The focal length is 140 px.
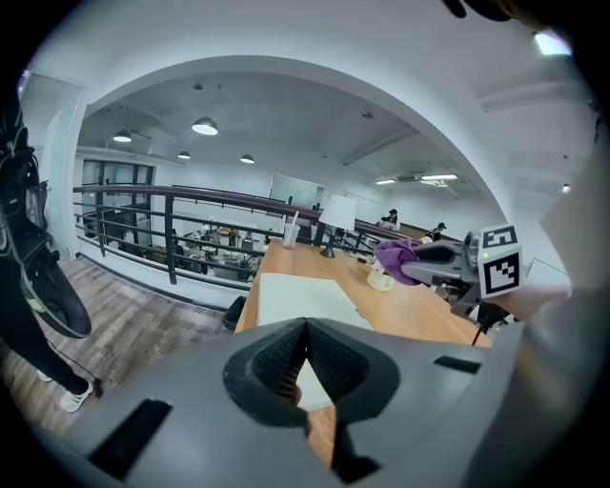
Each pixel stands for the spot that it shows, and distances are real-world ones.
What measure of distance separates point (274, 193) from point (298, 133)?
2610 millimetres

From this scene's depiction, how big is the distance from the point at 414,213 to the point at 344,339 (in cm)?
676.1

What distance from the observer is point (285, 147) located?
16.397 ft

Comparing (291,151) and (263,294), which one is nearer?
(263,294)

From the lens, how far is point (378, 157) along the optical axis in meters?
4.284

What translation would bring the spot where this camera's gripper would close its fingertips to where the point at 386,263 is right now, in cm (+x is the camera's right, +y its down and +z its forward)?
(14.6, -1.8, 13.6)

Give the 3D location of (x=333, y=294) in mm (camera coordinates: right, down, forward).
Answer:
(83, 144, 391)

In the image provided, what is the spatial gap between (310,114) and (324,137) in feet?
3.700

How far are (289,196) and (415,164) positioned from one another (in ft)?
16.321

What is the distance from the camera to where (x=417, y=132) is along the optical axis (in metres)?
2.219

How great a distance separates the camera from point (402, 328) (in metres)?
0.378

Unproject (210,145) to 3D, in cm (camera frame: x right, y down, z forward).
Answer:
(-393.4, -417.4, 471.1)

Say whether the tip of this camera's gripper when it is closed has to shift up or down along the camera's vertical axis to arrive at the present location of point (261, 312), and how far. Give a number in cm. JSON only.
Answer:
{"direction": "down", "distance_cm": 8.6}

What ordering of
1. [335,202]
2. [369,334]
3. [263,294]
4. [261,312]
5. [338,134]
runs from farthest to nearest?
[338,134] > [335,202] > [263,294] > [261,312] > [369,334]

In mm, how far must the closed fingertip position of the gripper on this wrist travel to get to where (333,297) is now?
293

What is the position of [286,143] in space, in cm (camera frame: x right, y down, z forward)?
(-66.7, -387.8, 483.9)

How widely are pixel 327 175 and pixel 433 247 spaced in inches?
246.20

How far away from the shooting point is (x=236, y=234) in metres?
5.532

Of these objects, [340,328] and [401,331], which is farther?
[401,331]

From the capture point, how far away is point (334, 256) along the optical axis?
898mm

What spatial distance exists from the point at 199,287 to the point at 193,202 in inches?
243.17

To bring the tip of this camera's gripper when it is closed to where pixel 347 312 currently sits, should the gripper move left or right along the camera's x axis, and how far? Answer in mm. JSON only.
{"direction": "right", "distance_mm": 100}

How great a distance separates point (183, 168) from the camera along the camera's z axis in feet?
15.928

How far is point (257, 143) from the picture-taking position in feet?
15.868

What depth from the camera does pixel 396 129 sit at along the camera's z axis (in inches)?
104.27

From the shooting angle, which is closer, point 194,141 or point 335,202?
point 335,202

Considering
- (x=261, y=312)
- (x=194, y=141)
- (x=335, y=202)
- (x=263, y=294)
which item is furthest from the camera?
(x=194, y=141)
